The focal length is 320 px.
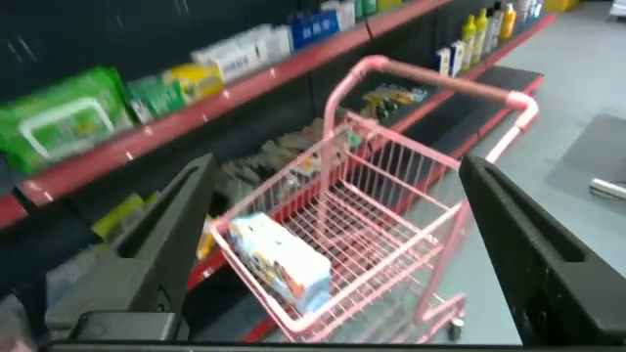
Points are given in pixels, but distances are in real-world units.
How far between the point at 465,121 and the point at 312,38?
4.004 feet

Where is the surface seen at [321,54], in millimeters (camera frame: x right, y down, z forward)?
(29, -310, 799)

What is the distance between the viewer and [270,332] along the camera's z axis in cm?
114.5

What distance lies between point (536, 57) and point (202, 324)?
264.9cm

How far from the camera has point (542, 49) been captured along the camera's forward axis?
91.30 inches

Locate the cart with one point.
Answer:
(441,80)

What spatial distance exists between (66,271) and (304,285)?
0.696 metres

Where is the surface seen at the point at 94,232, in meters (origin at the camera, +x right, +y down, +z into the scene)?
(-0.607, 0.149, 0.914)

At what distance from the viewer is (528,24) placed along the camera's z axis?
5.485ft

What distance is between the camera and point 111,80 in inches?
21.96

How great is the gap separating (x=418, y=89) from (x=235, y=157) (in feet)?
2.474

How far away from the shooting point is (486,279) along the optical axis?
118.8cm

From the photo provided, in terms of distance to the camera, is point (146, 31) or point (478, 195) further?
point (146, 31)

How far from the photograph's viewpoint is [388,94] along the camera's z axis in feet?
4.159

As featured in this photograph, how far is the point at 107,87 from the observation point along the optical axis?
554 mm

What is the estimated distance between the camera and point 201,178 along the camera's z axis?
4.65 inches

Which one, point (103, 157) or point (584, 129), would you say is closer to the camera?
point (103, 157)

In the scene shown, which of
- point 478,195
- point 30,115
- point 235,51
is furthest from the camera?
point 235,51
